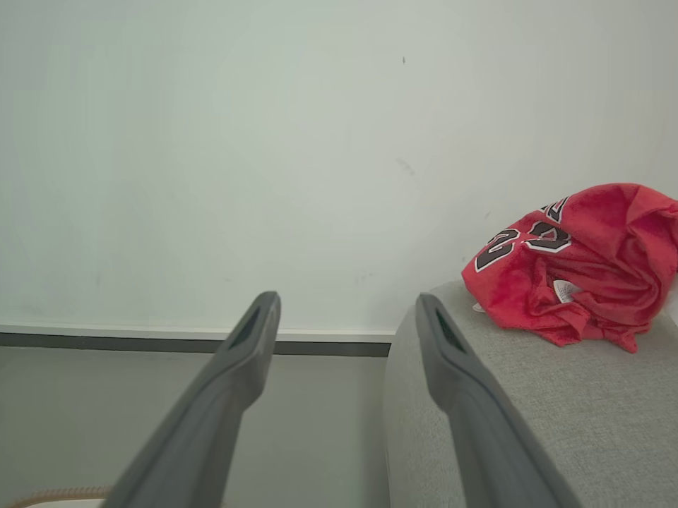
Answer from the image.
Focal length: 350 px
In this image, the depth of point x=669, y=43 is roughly 0.505 m.
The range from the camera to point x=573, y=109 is 0.554 m.
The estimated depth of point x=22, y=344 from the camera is 0.804 m.
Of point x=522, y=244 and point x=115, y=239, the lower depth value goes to point x=522, y=244.
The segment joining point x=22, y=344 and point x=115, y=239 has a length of 0.415 m.
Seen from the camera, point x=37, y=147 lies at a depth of 0.620 m.
